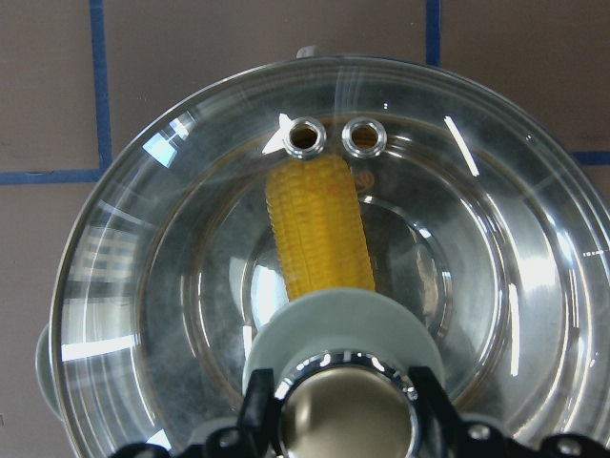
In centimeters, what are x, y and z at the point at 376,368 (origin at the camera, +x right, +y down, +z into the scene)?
(1.9, 4.1, 12.7)

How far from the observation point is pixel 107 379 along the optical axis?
19.7cm

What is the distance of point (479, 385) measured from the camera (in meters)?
0.269

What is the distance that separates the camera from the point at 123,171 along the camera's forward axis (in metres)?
0.179

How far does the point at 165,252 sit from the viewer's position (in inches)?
8.33

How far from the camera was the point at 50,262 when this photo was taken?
33.7cm

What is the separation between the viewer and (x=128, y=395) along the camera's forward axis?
20.3 cm

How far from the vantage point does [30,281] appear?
33.9 cm

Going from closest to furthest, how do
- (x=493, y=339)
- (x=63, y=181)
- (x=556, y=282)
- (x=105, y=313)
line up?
(x=105, y=313)
(x=556, y=282)
(x=493, y=339)
(x=63, y=181)

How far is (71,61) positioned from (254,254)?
20.7 centimetres

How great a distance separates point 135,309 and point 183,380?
0.049m

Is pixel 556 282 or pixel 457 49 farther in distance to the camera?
pixel 457 49

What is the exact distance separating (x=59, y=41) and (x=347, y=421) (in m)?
0.335

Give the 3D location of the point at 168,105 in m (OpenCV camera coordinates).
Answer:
(-0.104, -0.088, 0.320)

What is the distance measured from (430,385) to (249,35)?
27.0cm

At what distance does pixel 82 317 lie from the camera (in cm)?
18.7

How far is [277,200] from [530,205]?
0.403 feet

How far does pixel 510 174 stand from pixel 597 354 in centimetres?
9.4

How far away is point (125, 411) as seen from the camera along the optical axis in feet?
0.659

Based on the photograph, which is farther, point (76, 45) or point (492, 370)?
point (76, 45)

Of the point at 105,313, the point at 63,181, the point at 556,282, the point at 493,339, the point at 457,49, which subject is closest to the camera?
the point at 105,313

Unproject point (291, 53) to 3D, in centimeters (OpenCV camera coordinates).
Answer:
(-1.4, -12.2, 31.1)

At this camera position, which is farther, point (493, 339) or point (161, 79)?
point (161, 79)
